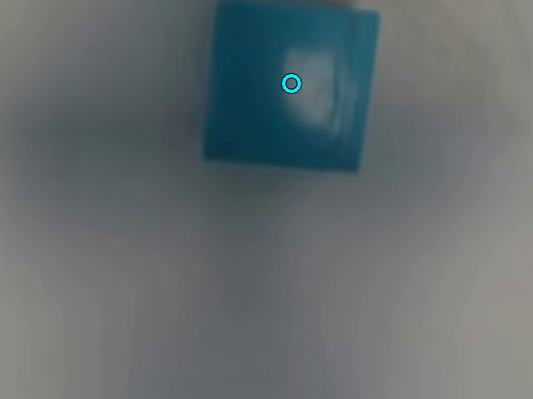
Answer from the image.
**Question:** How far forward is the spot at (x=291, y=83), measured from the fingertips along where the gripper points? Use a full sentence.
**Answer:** Looking down the gripper's axis, the fingertips are behind the spot at (x=291, y=83) by 0.084m.

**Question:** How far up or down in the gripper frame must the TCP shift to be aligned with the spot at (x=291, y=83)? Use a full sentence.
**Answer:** Viewed through the wrist-mounted camera, the spot at (x=291, y=83) is displaced vertically from the gripper's boresight by 0.019m up.

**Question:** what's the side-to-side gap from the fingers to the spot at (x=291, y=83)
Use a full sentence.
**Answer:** Laterally, the spot at (x=291, y=83) lies away from the gripper tips by 0.007m right.

